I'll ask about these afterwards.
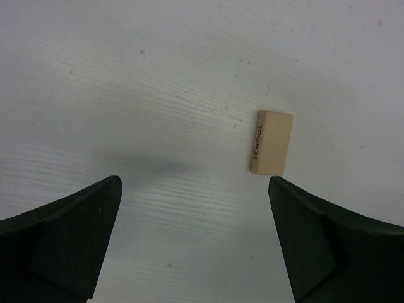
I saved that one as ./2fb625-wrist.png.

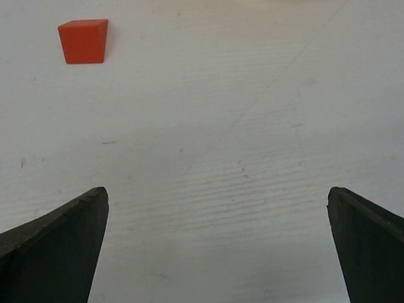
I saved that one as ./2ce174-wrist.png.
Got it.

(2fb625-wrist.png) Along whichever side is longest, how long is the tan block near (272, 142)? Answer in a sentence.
The overall length of the tan block near (272, 142) works out to 0.06 m.
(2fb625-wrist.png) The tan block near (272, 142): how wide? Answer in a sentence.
Edge to edge, the tan block near (272, 142) spans 0.03 m.
